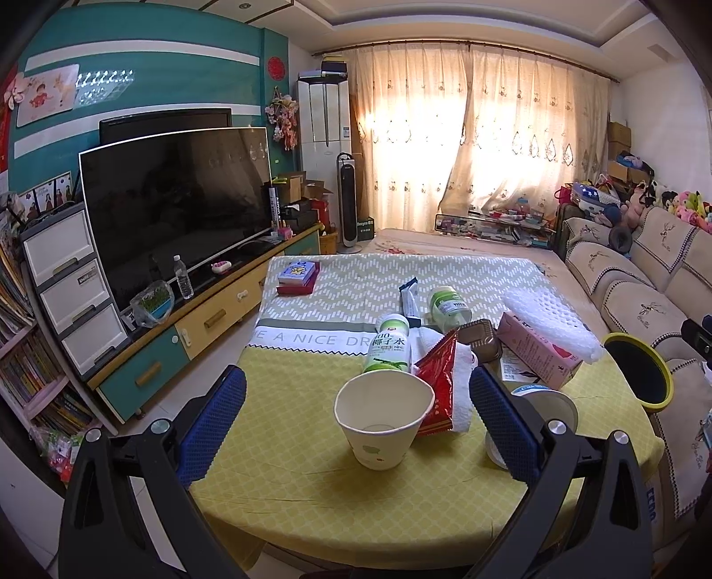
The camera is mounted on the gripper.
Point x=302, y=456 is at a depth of 23 cm.
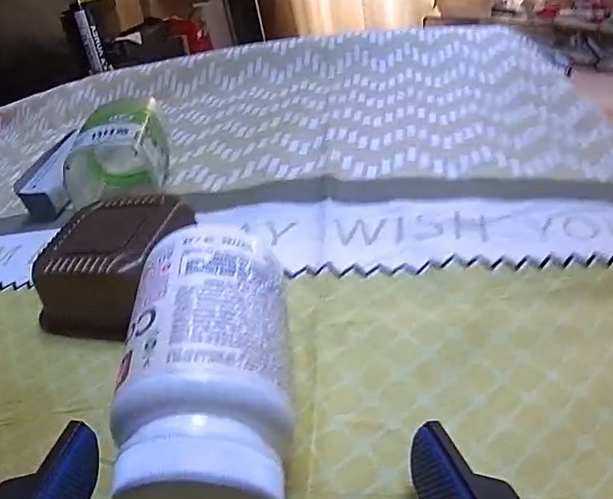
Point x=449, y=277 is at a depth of 19 cm.
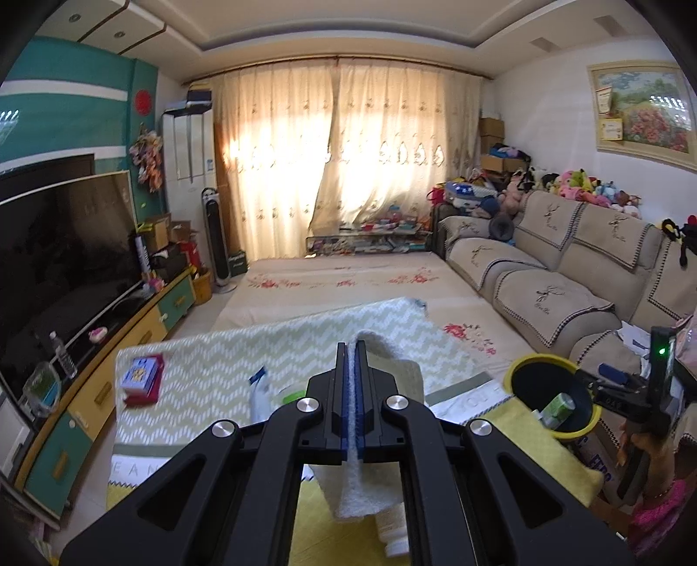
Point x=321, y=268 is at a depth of 229 cm.
